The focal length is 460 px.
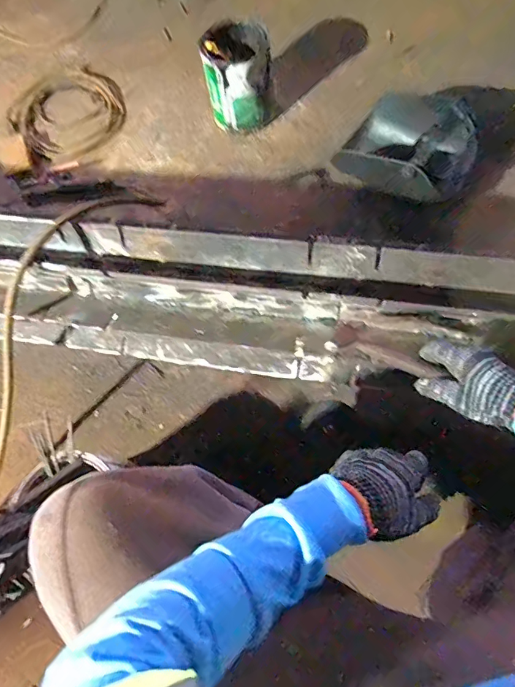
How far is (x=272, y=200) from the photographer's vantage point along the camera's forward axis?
3.732 ft

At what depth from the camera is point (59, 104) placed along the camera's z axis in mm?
1310

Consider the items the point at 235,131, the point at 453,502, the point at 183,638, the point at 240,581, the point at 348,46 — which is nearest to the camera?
the point at 183,638

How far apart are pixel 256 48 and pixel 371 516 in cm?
117.3

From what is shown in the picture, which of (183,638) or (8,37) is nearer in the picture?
(183,638)

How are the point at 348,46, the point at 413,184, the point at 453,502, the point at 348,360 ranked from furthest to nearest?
the point at 348,46
the point at 413,184
the point at 453,502
the point at 348,360

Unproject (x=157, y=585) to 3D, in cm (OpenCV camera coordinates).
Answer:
(-7.2, 17.4, 33.5)

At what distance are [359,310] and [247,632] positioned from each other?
443 millimetres

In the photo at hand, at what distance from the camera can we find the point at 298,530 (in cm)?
37.1

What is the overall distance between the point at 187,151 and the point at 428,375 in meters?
0.941

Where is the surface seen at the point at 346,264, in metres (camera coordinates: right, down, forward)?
(0.130, -0.116, 0.659)

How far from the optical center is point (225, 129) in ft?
3.885

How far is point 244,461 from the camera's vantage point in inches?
36.12

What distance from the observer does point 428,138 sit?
40.81 inches

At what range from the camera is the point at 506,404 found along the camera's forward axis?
0.459m

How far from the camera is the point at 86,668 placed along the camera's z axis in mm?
290

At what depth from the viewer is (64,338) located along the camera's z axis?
79.2 centimetres

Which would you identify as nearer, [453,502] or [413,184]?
[453,502]

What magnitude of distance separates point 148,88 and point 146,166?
32.3cm

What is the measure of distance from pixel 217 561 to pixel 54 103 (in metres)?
1.410

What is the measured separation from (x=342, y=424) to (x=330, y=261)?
0.307 m

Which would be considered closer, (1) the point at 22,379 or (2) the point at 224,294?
(2) the point at 224,294

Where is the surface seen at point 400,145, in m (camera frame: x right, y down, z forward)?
(0.349, -0.484, 1.092)
